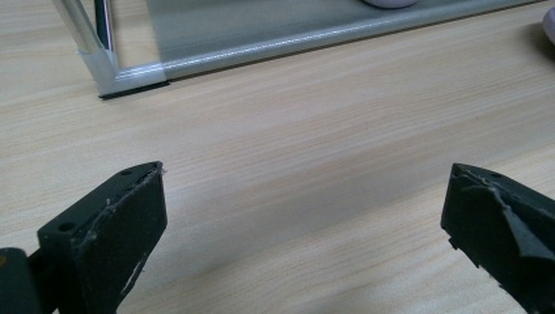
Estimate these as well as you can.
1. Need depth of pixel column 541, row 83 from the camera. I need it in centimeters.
~18.1 centimeters
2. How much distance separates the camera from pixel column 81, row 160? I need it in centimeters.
~13.5 centimeters
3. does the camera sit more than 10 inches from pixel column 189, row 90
no
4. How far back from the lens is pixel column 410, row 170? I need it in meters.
~0.141 meters
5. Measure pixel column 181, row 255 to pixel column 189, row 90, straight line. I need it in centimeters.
~9.2 centimeters
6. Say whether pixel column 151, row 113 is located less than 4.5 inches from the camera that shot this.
no
